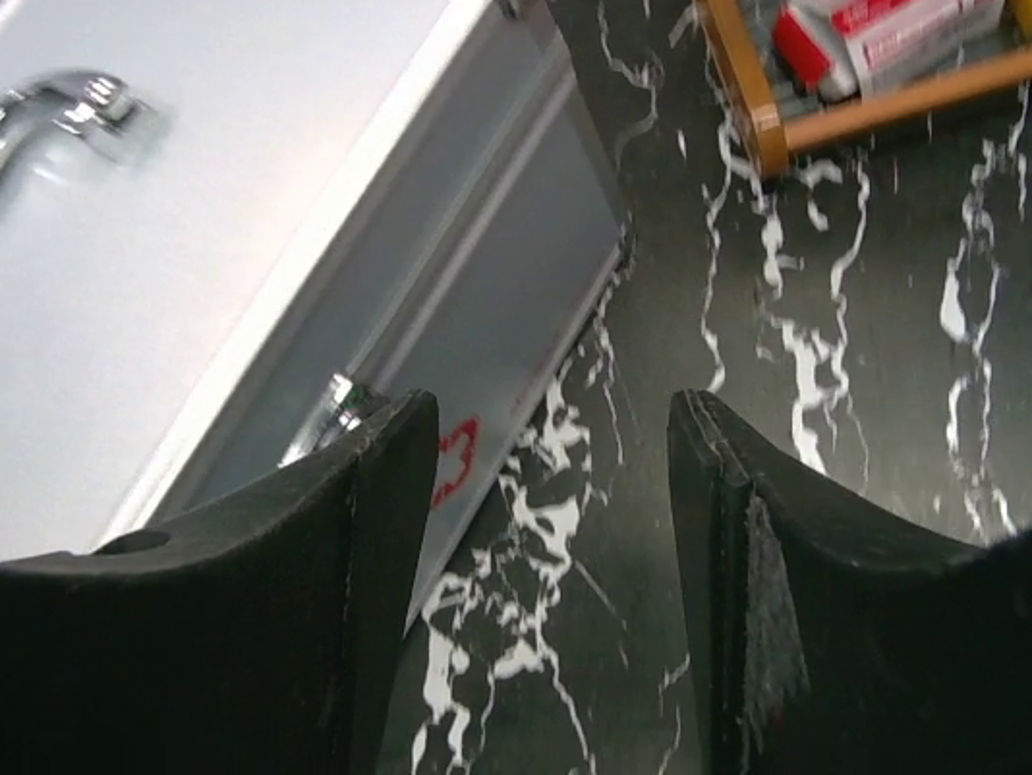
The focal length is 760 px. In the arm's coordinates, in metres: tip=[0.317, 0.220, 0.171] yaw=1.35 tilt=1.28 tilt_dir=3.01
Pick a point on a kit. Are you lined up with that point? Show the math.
Kit: at (292, 174)
Going straight down, the gripper lands at: (672, 511)
Offset right in the picture ≈ -0.061 m
Offset up in the picture ≈ 0.057 m
Picture right, in the arm's axes = (cos(yaw), sin(yaw)) = (cos(1.35), sin(1.35)) = (0.219, 0.976)
Picture up, in the arm's axes = (-sin(yaw), cos(yaw)) = (-0.976, 0.219)
Move = offset right · picture right + offset up · picture up = -0.061 · (0.219, 0.976) + 0.057 · (-0.976, 0.219) = (-0.069, -0.047) m
New position = tip + move = (0.317, 0.220) + (-0.069, -0.047) = (0.248, 0.173) m
Distance to move = √((-0.069)² + (-0.047)²) = 0.083 m
Lined up (within 0.02 m)? 0.083 ≥ 0.02, so no
